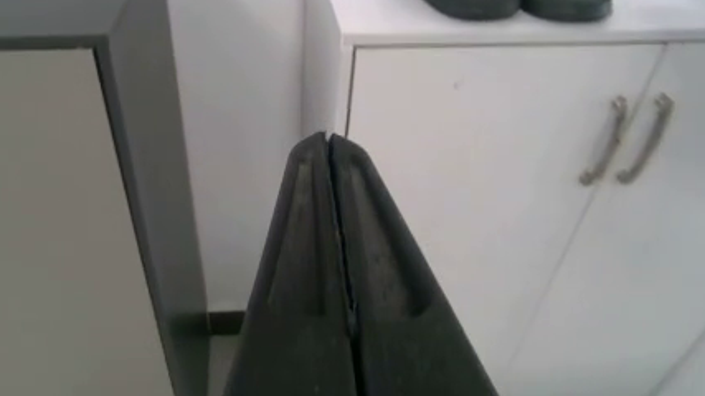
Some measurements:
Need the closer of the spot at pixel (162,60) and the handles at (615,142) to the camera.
The handles at (615,142).

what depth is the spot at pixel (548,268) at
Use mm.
679 mm.

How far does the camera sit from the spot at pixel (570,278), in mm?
699 mm.

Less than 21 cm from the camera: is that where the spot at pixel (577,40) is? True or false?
False.

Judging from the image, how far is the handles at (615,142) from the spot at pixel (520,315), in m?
0.280 m.

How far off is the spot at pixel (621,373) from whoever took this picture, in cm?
87.9 cm.

